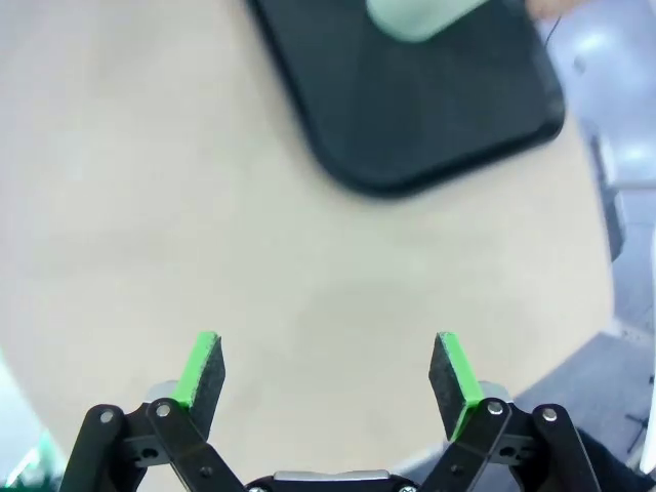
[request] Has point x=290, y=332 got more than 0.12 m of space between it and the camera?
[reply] yes
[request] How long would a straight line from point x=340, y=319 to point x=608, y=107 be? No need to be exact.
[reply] about 1.69 m
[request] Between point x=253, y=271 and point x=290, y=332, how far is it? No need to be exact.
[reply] about 0.05 m
